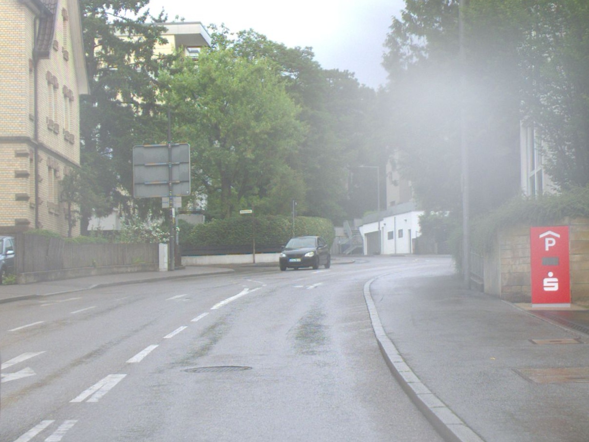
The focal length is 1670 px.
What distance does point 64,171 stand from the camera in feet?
200

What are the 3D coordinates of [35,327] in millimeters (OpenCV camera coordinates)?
(-4282, 1747, 27545)

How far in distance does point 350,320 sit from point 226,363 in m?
8.39

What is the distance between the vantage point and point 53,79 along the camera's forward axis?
5858cm

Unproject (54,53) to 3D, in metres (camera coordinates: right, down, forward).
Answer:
(-8.39, -5.82, 58.27)

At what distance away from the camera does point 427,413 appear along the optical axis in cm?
1370

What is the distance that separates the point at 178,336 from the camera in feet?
78.7

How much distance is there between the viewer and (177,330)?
2548 cm

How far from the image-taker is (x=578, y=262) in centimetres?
2878

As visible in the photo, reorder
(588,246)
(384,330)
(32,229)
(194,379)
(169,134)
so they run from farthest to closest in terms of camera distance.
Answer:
1. (169,134)
2. (32,229)
3. (588,246)
4. (384,330)
5. (194,379)

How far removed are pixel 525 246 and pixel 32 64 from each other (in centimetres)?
2891

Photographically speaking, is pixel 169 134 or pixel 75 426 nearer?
pixel 75 426

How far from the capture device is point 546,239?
94.5 feet

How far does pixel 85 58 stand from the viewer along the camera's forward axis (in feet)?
215

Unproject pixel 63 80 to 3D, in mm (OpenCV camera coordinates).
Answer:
(-8333, -5051, 60323)

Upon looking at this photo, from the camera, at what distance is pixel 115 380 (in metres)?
17.3

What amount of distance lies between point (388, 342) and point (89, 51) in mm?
46360

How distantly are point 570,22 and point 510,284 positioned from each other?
17.8 ft

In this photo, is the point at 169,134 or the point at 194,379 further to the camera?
the point at 169,134

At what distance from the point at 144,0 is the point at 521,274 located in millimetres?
44772

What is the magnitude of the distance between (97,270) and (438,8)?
16.4 m

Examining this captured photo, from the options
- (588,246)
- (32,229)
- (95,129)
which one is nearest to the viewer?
(588,246)

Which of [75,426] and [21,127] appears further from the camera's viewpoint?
[21,127]
